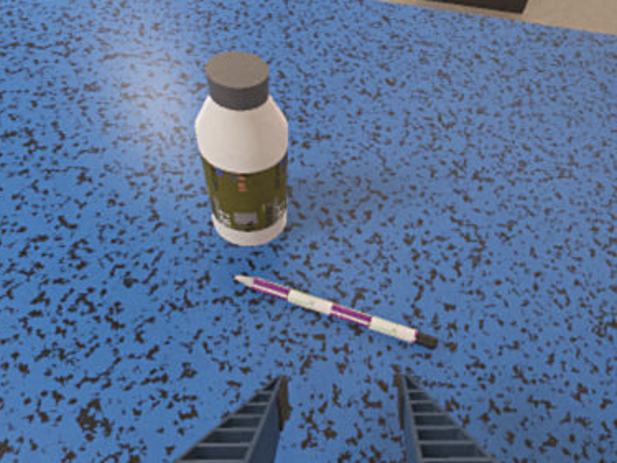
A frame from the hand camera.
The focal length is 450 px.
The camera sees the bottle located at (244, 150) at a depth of 0.24 meters.
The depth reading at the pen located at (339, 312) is 0.27 meters.
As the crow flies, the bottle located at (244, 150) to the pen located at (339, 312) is 0.11 meters.
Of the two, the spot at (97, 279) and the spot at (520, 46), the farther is the spot at (520, 46).
